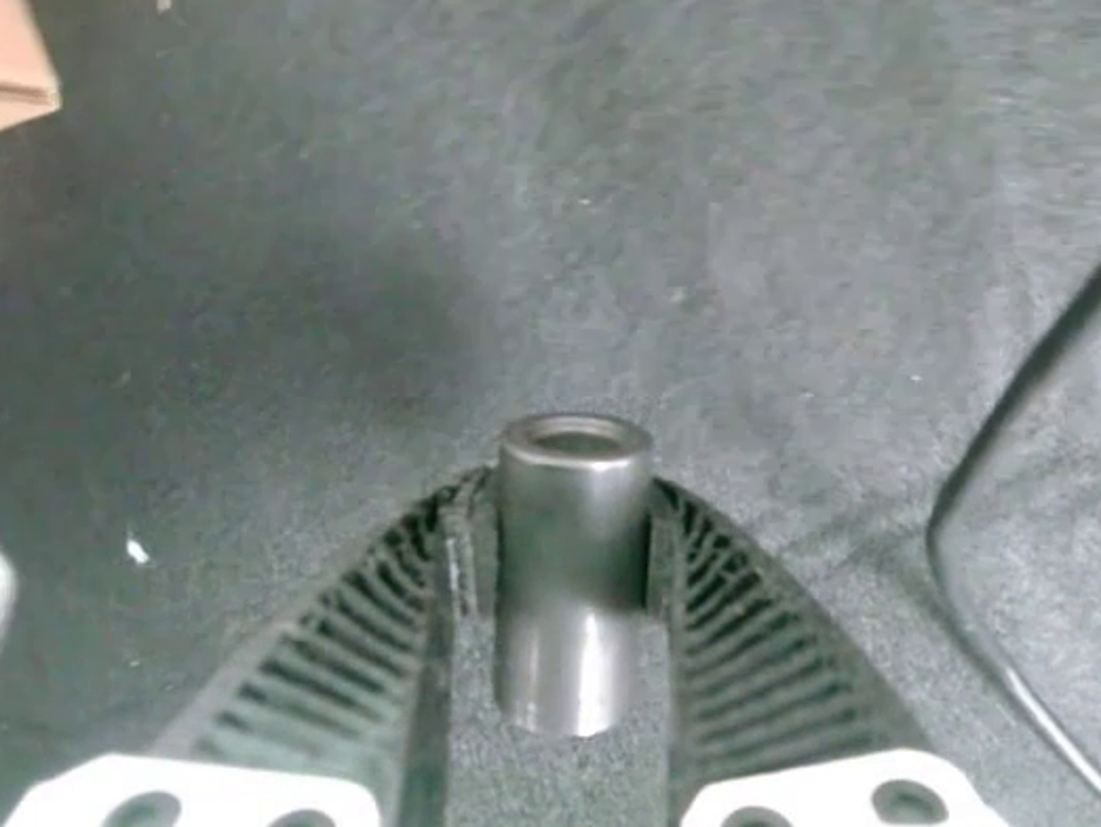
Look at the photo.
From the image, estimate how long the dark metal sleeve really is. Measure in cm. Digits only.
4.1
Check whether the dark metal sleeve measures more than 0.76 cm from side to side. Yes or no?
yes
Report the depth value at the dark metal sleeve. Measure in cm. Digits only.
11.5
